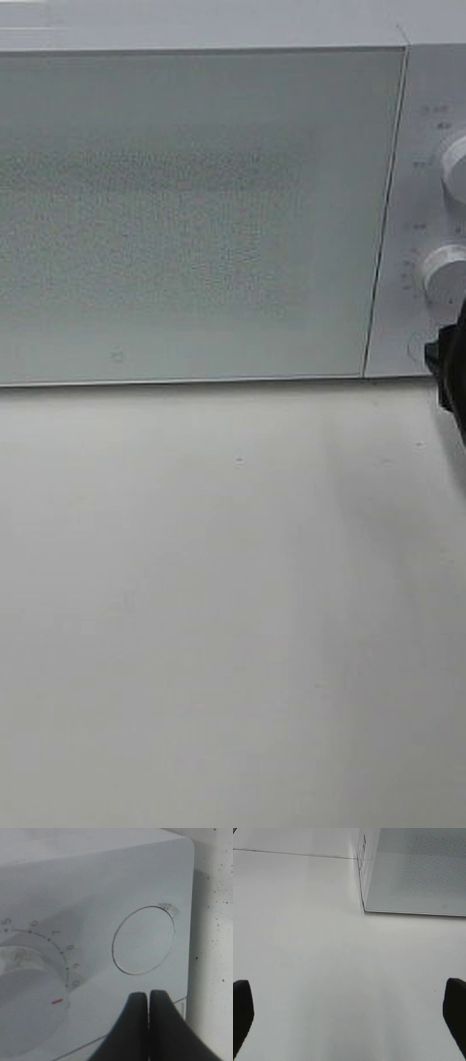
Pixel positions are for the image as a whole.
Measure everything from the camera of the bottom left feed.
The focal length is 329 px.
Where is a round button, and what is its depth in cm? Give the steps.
Location: (143, 940)
Edge pixels: (117, 967), (169, 914)
Size in the image = sqrt((169 - 117)^2 + (967 - 914)^2) = 74 px
Physical size ≈ 3.3 cm
Distance from the camera = focal length * physical size / size in the image = 329 * 3.3 / 74 = 14.7 cm
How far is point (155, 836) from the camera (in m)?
0.15
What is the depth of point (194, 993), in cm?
19.4
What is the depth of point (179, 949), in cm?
16.0
